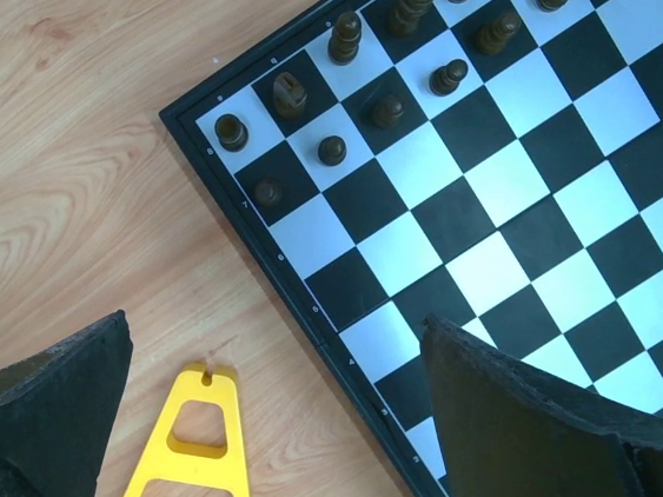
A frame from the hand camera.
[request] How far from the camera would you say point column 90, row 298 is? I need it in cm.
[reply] It's roughly 29.6 cm from the lens.
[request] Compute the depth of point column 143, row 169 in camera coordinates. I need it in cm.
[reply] Its depth is about 29.4 cm.
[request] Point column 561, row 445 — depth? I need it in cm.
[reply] 8.0 cm or so.
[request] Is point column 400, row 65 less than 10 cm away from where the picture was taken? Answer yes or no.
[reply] no
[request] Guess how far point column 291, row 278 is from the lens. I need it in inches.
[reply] Somewhere near 11.3 in.
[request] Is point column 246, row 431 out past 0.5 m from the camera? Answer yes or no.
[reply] no
